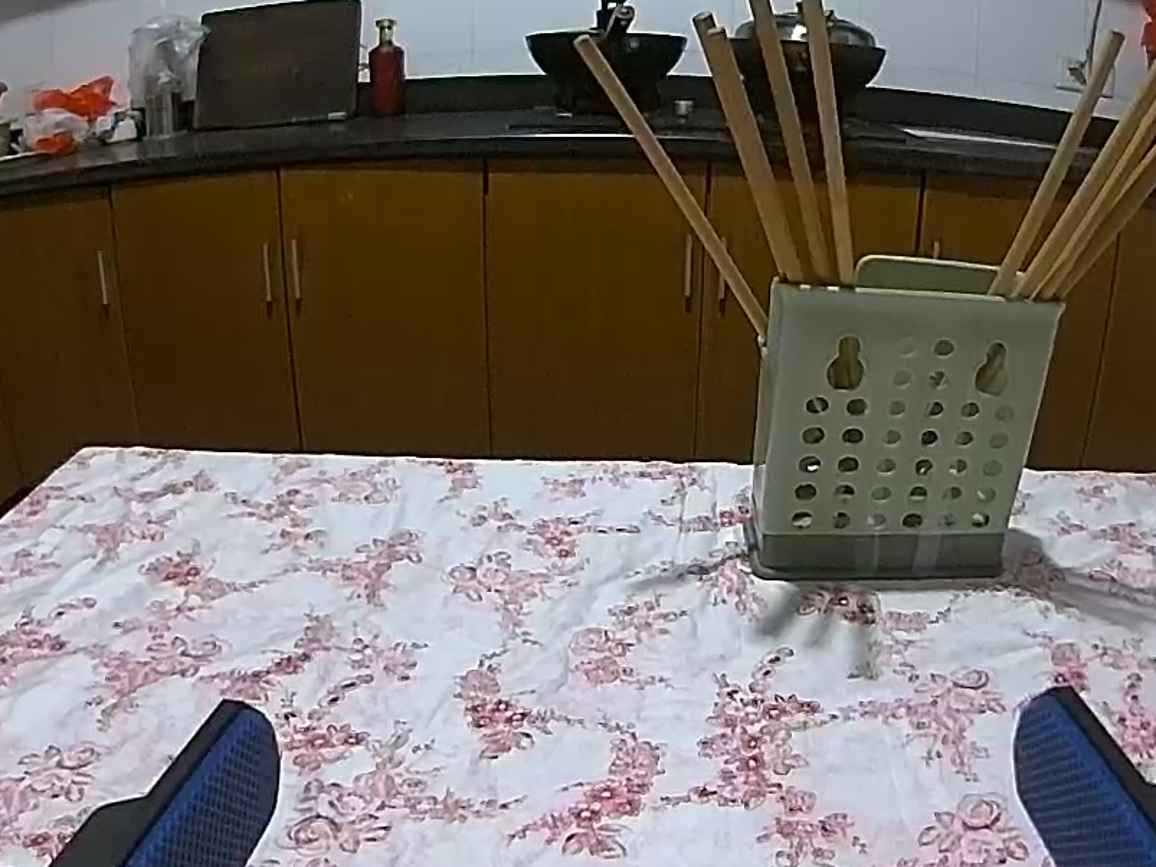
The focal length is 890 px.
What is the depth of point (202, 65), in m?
1.810
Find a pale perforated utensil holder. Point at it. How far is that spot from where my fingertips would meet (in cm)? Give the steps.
Where the fingertips would meet: pixel (646, 678), depth ~ 13.1 cm
Pale perforated utensil holder: pixel (903, 386), depth ~ 38.3 cm
Ahead = object depth - fingertip depth = 38.3 - 13.1 = 25.2 cm
Right of the fingertips ~ 11.4 cm
Down from the fingertips ~ -6.1 cm
Distance = sqrt(ahead**2 + right**2 + down**2) = sqrt(25.2**2 + 11.4**2 + (-6.1)**2) = 28.3 cm
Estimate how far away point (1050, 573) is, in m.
0.429
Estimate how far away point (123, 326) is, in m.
1.542
